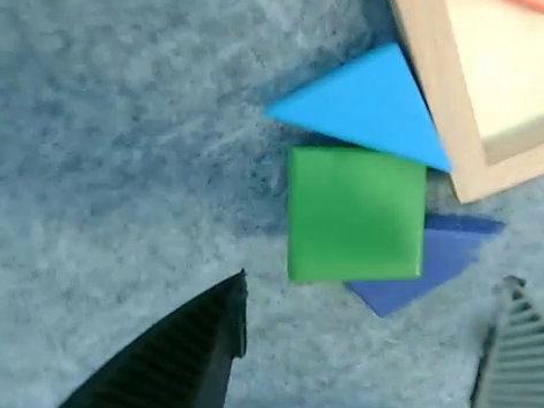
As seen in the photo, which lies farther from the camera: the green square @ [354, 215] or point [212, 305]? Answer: the green square @ [354, 215]
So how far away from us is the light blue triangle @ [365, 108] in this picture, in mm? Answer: approx. 126 mm
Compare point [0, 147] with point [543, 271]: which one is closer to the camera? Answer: point [0, 147]
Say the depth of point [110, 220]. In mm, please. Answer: approx. 152 mm
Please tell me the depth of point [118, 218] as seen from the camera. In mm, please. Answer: approx. 151 mm
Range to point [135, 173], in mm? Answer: approx. 143 mm
